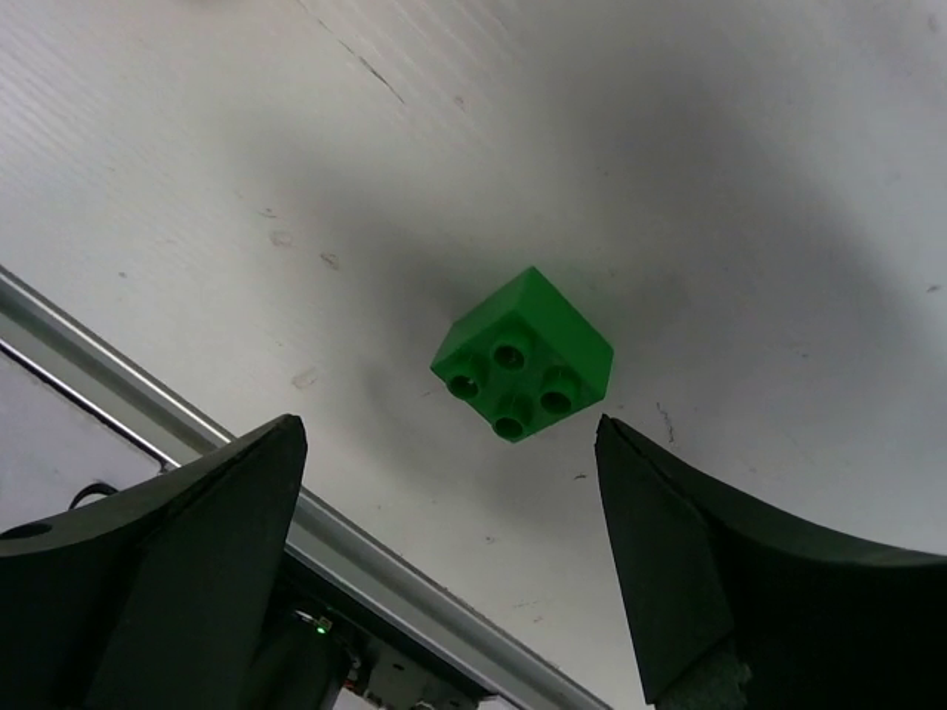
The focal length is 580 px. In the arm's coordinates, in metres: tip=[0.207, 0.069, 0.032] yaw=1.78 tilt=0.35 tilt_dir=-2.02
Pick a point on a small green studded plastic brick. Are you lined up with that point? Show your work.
Small green studded plastic brick: at (521, 358)
Where the gripper would land: (476, 370)
Offset right in the picture ~ 0.017 m
Offset up in the picture ~ 0.023 m
Picture right, in the arm's axes = (cos(yaw), sin(yaw)) = (cos(1.78), sin(1.78)) = (-0.208, 0.978)
Picture up, in the arm's axes = (-sin(yaw), cos(yaw)) = (-0.978, -0.208)
Move = offset right * picture right + offset up * picture up = 0.017 * (-0.208, 0.978) + 0.023 * (-0.978, -0.208) = (-0.026, 0.012) m
Target = tip + move = (0.207, 0.069) + (-0.026, 0.012) = (0.181, 0.081) m
Distance to move = sqrt((-0.026)**2 + 0.012**2) = 0.029 m
Lined up (within 0.02 m)? 0.029 >= 0.02, so no
